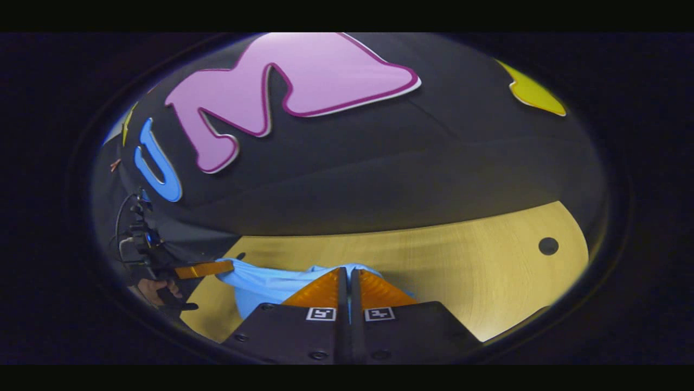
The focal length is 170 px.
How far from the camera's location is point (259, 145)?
0.212m

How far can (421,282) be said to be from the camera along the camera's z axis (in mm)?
253

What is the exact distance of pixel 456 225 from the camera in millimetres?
330

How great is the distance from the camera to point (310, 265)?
400 millimetres

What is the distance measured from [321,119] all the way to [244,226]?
0.485 m

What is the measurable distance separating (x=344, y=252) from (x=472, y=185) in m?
0.346

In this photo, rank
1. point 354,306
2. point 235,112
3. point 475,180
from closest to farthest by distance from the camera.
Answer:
point 354,306, point 235,112, point 475,180

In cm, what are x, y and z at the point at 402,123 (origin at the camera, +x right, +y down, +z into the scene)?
(7.0, -12.3, 17.3)

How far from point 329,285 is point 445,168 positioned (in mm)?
250

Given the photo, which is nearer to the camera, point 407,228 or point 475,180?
point 475,180

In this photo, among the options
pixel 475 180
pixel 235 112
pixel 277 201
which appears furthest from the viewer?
pixel 277 201

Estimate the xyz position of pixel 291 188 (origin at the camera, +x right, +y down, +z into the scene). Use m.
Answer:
(-0.105, -0.043, 0.298)

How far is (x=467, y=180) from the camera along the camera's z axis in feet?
0.771

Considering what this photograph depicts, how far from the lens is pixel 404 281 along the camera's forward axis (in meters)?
0.271

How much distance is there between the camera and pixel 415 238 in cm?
35.7

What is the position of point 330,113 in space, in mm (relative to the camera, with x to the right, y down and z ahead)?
(-21, -134, 170)

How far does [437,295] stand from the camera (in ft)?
0.696

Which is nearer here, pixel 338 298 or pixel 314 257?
pixel 338 298

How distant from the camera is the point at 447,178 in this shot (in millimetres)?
240

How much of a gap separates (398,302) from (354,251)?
1.043 ft

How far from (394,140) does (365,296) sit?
0.678 ft

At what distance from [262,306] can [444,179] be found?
0.304 meters

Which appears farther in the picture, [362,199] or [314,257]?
[314,257]
